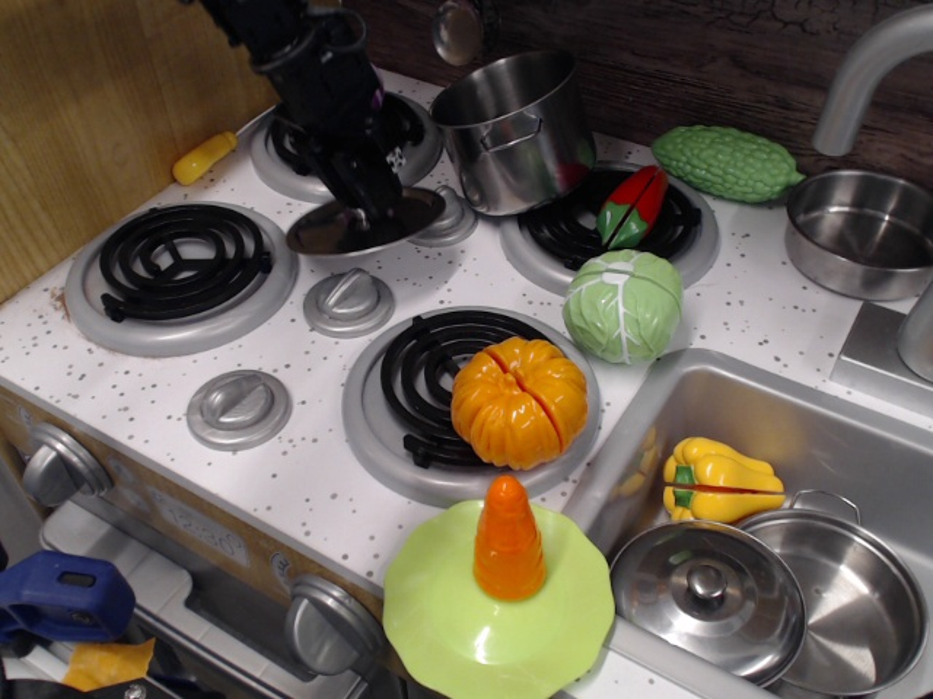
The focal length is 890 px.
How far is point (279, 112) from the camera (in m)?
0.524
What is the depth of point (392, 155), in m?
0.476
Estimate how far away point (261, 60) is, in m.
0.461
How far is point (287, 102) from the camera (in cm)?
48.8
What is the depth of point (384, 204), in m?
0.525
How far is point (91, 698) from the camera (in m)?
0.257
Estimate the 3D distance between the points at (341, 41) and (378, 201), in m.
0.092
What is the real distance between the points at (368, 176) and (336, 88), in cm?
5.1
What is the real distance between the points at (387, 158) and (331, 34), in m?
0.071
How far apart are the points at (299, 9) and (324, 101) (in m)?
0.048
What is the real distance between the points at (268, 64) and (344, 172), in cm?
7.1
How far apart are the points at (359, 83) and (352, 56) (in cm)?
1.5
